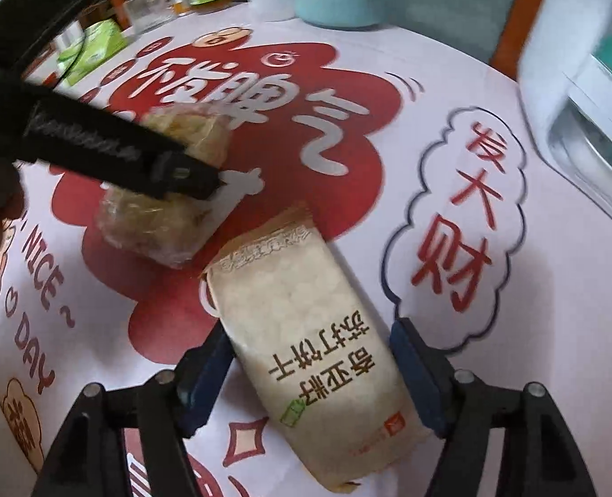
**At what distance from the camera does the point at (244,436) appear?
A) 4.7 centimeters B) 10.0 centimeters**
B) 10.0 centimeters

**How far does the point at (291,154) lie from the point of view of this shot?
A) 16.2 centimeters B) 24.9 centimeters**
A) 16.2 centimeters

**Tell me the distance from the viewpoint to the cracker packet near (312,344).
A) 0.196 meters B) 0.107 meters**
B) 0.107 meters

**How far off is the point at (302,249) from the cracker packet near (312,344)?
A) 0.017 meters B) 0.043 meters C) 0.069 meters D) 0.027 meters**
B) 0.043 meters

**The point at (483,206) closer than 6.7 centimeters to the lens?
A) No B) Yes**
A) No

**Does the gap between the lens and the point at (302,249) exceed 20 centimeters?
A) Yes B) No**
B) No

